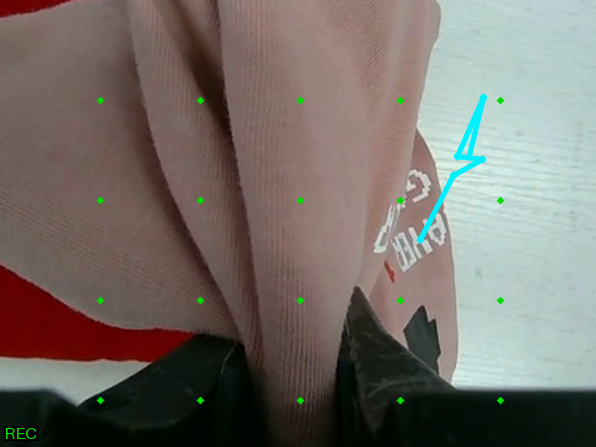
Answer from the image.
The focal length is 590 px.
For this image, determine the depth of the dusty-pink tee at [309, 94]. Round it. Depth: 11 cm.
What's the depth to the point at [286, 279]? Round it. Somewhere near 10 cm.
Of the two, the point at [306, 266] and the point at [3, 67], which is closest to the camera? The point at [306, 266] is nearer the lens.
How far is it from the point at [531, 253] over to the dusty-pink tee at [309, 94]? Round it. Around 26 cm, point to point.
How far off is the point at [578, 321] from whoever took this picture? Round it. Roughly 34 cm from the viewpoint.
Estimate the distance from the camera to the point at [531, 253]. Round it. 33 cm.
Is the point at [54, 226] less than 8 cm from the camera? nope
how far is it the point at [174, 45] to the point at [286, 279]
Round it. Estimated: 5 cm.
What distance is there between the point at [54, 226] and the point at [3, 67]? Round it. About 4 cm.
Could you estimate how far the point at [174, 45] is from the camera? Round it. Its depth is about 12 cm.
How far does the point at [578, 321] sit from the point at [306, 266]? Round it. Looks like 29 cm.
